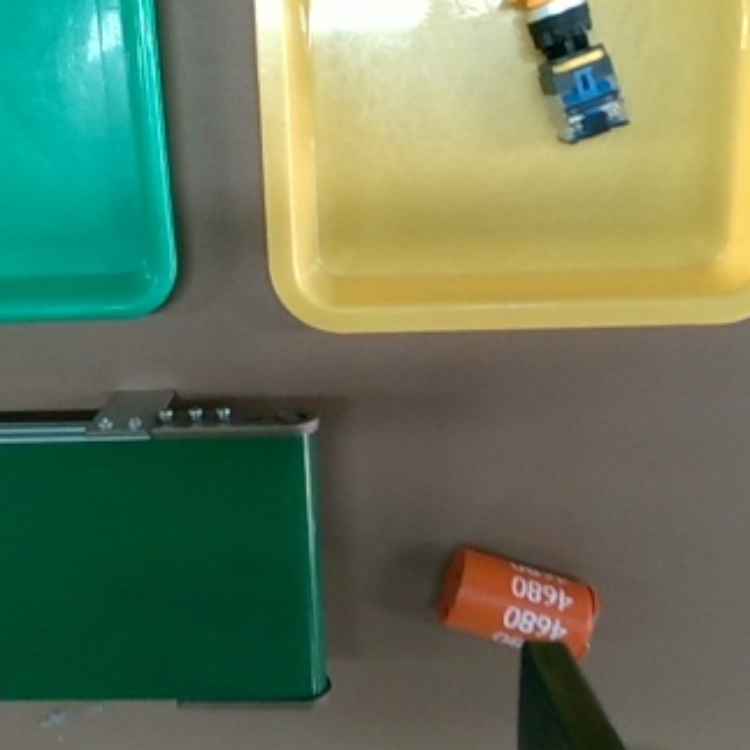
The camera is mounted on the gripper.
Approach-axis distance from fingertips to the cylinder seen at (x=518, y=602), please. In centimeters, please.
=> Still 31.2 centimeters.
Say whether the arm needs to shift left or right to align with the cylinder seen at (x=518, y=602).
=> right
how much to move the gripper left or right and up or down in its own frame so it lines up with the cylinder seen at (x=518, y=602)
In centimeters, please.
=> Move the gripper 12.0 centimeters to the right and 12.3 centimeters down.
